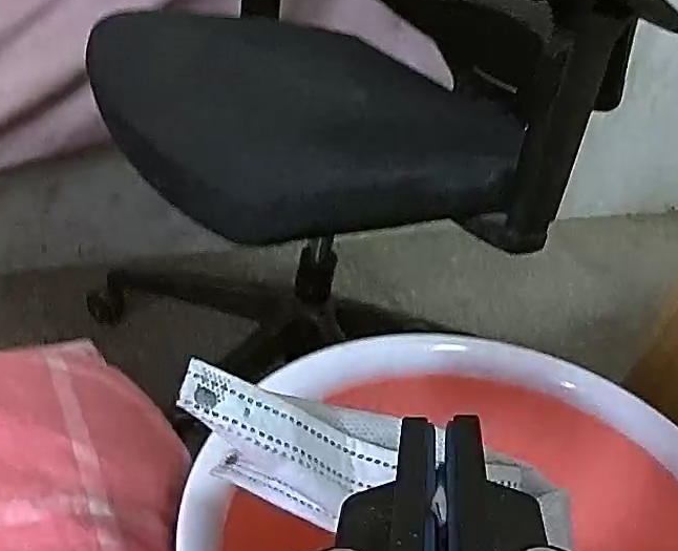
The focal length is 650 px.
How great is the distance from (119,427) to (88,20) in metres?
0.738

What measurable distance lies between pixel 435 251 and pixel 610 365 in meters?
0.462

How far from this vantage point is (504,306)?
4.319ft

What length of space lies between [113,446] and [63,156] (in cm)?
79.9

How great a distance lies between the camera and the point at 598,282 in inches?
59.06

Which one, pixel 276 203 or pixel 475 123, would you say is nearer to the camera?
pixel 276 203

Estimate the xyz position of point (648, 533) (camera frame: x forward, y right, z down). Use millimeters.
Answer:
(310, 169, 147)

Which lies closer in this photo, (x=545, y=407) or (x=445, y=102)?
(x=545, y=407)

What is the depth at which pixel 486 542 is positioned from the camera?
0.279 feet

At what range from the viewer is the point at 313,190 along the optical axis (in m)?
0.442

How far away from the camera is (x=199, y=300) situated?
952 mm

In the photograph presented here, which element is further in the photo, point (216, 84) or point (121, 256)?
point (121, 256)

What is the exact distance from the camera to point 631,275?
1578 millimetres

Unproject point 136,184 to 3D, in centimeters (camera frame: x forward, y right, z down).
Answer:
(108.2, -35.6, -15.7)

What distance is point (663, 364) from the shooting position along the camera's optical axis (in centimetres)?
73.8

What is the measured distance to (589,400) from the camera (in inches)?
13.66

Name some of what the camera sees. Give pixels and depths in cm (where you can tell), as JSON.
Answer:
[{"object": "black office chair", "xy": [380, 67]}, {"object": "grey-white face mask", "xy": [280, 442], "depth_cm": 14.5}]

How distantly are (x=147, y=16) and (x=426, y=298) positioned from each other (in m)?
0.791
